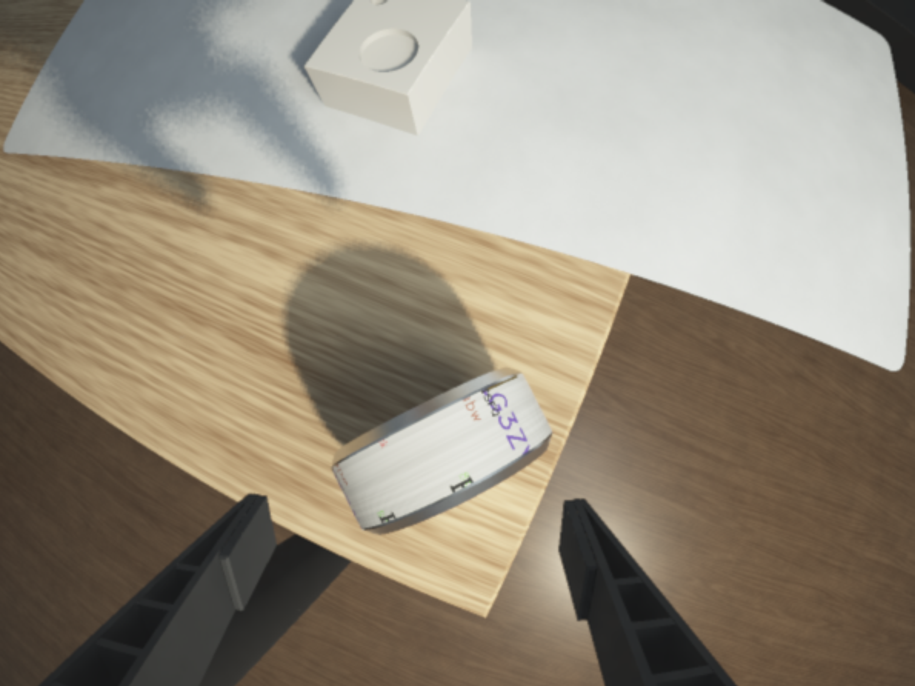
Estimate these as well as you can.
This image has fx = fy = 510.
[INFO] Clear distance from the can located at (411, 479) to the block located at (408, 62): 138 mm
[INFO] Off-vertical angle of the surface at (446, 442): 82 deg
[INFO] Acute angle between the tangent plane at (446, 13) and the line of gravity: 90 deg
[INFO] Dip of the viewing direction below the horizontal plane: 82 deg
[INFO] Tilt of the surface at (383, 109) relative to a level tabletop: 90 deg
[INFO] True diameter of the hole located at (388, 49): 31 mm
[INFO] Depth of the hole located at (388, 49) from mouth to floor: 5 mm
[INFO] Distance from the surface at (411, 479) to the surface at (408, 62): 201 mm
